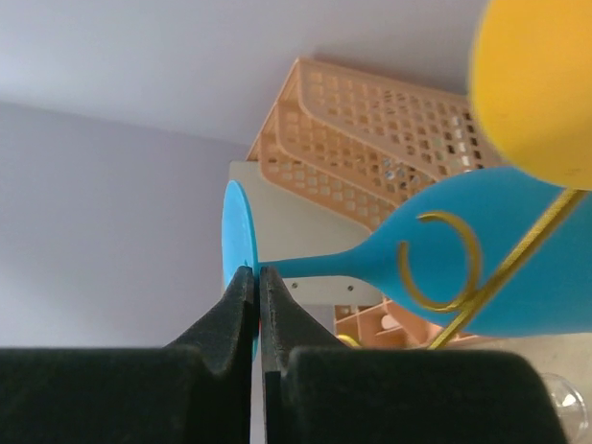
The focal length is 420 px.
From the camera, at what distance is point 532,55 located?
105 mm

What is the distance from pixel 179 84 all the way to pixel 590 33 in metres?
0.616

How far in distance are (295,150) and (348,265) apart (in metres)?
0.410

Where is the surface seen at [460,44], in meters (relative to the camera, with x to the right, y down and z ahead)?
(0.193, -0.210, 0.511)

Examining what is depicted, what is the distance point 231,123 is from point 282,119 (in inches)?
9.33

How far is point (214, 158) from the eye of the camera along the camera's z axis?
0.870m

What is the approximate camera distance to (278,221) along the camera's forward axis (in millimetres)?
661

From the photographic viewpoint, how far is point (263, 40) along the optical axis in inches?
20.20

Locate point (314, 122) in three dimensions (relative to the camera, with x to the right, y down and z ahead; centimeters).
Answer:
(2.4, -13.7, 58.1)

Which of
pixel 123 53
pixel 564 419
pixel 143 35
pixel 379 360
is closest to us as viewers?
pixel 379 360

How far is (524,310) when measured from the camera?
168mm

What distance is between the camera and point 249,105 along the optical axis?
2.293 ft

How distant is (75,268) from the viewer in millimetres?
741

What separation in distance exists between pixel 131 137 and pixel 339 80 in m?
0.477

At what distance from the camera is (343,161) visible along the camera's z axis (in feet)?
1.927

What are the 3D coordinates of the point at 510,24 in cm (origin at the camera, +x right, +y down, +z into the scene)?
(5.4, -5.0, 10.9)

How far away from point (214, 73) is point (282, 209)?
0.228m

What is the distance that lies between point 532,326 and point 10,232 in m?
0.813

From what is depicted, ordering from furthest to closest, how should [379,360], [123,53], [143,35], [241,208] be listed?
[123,53] > [143,35] > [241,208] > [379,360]

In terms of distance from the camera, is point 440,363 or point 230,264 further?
point 230,264

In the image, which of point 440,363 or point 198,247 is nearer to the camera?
point 440,363

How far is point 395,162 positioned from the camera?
2.045ft

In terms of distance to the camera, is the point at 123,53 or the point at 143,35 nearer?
the point at 143,35
